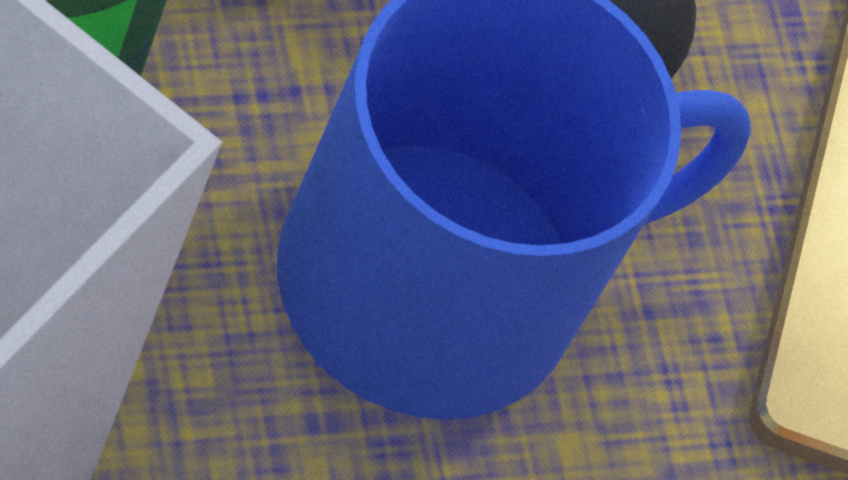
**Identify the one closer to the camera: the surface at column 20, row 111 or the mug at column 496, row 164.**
the surface at column 20, row 111

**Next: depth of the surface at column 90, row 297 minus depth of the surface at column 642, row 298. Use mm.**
about -274 mm

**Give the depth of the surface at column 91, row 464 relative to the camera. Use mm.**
about 923 mm

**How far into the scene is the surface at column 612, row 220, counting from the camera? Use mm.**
about 1002 mm

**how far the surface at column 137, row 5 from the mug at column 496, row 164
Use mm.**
about 144 mm

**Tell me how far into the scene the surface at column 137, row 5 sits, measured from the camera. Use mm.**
about 952 mm

